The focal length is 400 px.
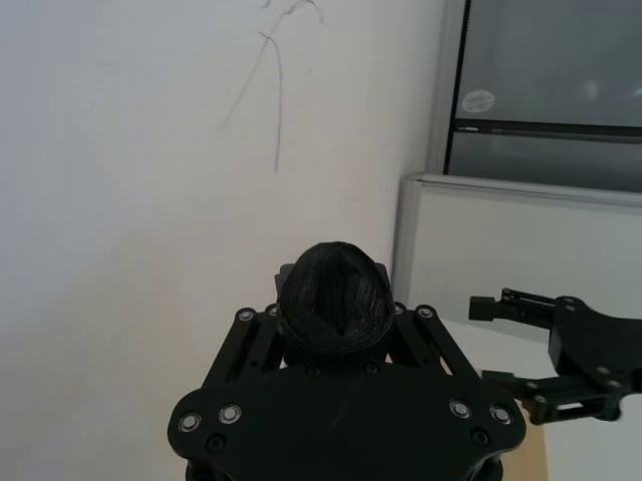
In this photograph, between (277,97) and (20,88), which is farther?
(277,97)

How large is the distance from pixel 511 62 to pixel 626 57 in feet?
0.612

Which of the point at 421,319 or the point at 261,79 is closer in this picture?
the point at 421,319

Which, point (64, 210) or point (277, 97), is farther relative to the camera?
point (277, 97)

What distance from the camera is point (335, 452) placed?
99mm

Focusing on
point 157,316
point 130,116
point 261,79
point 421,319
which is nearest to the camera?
point 421,319

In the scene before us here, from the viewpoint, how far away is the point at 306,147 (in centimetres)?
38.9

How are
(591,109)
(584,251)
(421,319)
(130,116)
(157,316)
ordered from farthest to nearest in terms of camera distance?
1. (591,109)
2. (584,251)
3. (157,316)
4. (130,116)
5. (421,319)

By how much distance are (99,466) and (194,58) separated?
0.812 feet

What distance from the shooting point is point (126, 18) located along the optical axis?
7.77 inches

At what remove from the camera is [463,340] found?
73.2 cm

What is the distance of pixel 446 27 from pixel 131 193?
0.806 metres

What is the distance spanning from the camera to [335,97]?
0.429 m

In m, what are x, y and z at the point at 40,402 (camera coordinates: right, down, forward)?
(-0.133, 0.077, 0.186)

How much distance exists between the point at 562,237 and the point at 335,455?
0.676 meters

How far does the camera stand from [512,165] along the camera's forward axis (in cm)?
80.0

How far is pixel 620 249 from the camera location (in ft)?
2.025

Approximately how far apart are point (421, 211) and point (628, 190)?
393 millimetres

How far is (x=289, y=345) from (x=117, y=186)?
137 mm

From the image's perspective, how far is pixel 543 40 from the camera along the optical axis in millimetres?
740

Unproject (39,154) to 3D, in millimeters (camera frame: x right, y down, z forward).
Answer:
(-122, -38, 170)

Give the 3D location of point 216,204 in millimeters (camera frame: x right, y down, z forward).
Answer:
(-74, -26, 282)

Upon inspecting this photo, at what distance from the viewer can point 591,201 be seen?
614 mm
